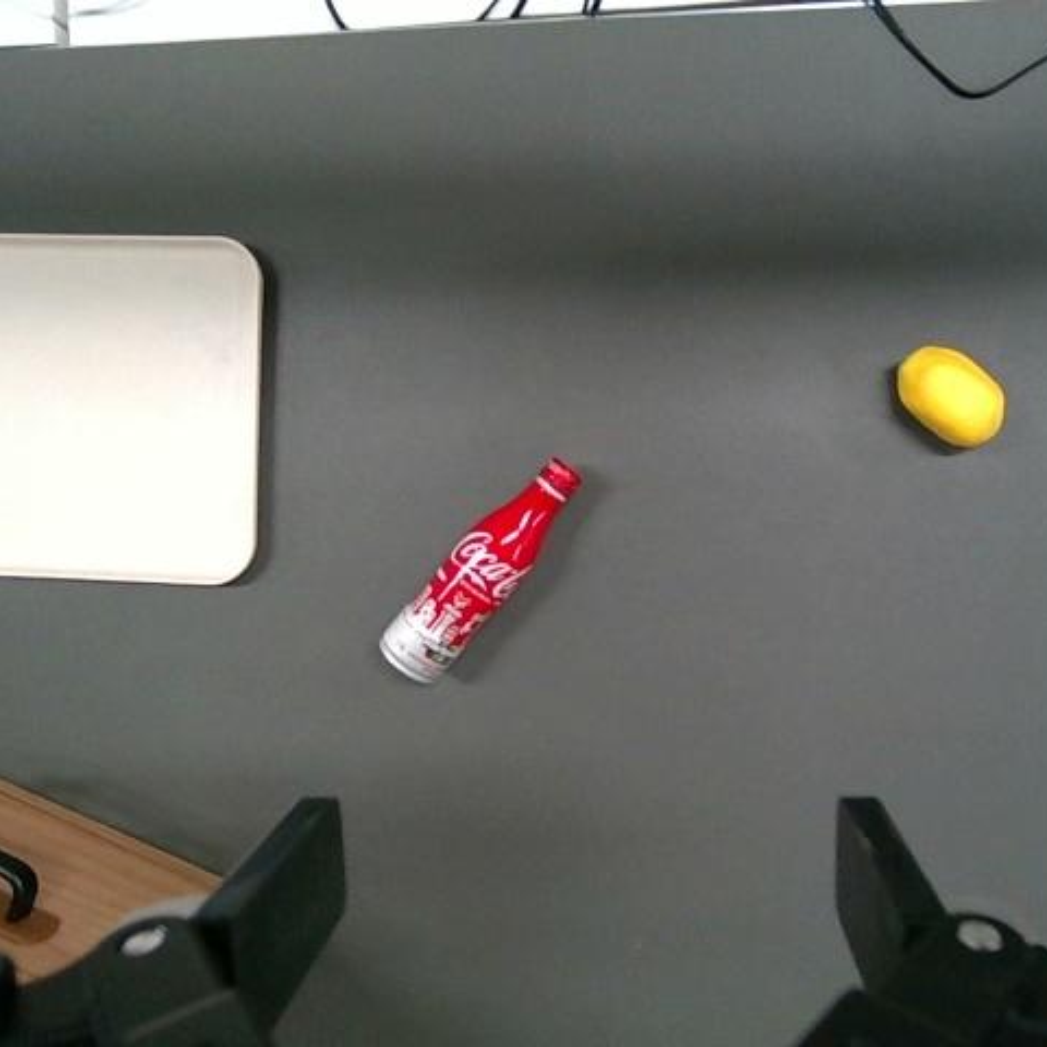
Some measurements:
Input: When the yellow lemon is dragged toward the photo's centre, which side of it leads, right or left?
Output: left
Input: Suppose the yellow lemon is moved to where the red cola bottle at pixel (478, 574) now sits. Which way does it go in the image, left or right?
Output: left
